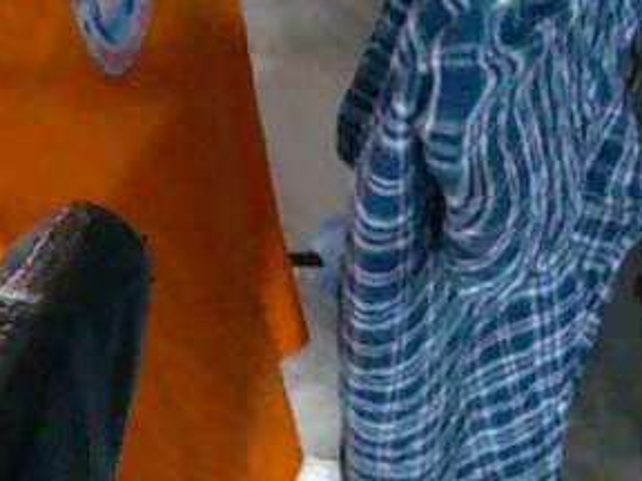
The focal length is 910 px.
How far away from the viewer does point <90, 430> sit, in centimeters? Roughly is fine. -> Roughly 8 cm from the viewpoint.
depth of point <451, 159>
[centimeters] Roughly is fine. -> About 24 cm.
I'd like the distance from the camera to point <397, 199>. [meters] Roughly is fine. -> It's roughly 0.26 m from the lens.
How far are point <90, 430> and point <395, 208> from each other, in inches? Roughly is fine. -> They're about 8 in apart.
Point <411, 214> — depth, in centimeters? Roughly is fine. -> That's 27 cm.
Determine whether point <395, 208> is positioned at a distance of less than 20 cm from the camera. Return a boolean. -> False
